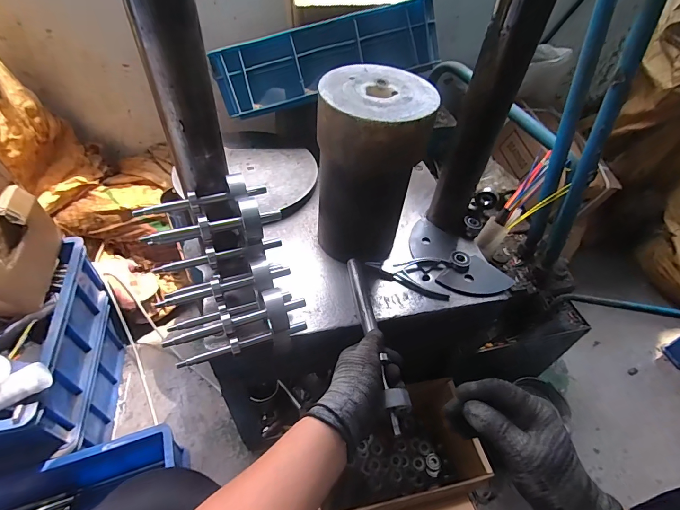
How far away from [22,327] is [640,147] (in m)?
1.532

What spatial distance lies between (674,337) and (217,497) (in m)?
1.319

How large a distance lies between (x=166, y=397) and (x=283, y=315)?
0.641 m

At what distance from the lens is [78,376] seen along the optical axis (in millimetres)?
732

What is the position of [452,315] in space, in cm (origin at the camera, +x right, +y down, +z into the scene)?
(22.9, 12.4, 74.8)

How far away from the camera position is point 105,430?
0.817 meters

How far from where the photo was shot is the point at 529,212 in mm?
685

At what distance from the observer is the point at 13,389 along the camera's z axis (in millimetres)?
567

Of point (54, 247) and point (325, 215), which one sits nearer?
point (325, 215)

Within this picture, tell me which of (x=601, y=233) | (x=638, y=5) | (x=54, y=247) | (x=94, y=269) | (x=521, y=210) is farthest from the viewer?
(x=601, y=233)

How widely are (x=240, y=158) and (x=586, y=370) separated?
104.3 cm

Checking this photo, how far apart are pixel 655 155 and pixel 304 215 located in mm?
1060

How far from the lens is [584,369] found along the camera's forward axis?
1.004m

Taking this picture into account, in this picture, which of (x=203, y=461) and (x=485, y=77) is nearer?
(x=485, y=77)

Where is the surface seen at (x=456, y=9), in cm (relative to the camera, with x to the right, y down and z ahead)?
(32.8, -68.8, 107.5)

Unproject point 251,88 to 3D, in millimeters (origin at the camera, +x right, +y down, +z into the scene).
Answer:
(-169, -319, 739)

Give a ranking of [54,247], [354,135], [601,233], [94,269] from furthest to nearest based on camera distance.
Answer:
[601,233], [94,269], [54,247], [354,135]

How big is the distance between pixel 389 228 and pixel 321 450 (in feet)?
1.172

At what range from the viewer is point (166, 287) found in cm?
99.8

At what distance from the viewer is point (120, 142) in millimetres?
1051

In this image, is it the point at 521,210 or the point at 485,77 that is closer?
the point at 485,77

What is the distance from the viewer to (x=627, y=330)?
1114 millimetres

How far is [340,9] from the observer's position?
0.736 meters
